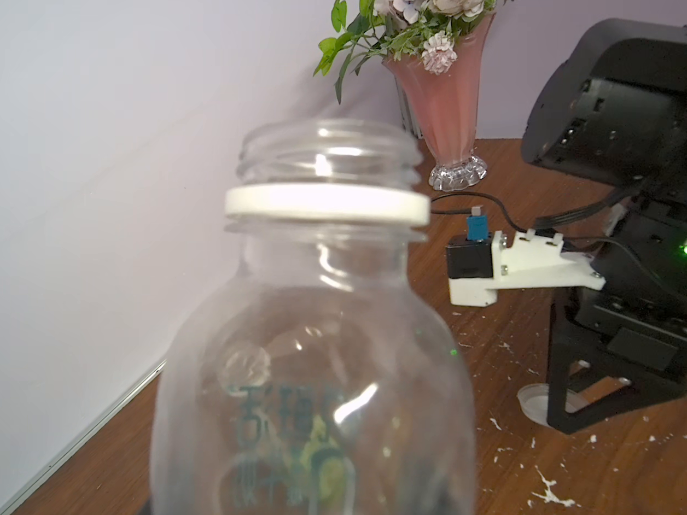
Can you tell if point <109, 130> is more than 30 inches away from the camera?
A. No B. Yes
A
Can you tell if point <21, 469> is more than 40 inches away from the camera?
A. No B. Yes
A
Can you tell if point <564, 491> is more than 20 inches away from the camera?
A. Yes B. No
B
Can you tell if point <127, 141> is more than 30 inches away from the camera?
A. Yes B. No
B
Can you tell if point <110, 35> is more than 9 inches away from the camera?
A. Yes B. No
A
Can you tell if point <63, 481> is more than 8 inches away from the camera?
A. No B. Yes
B
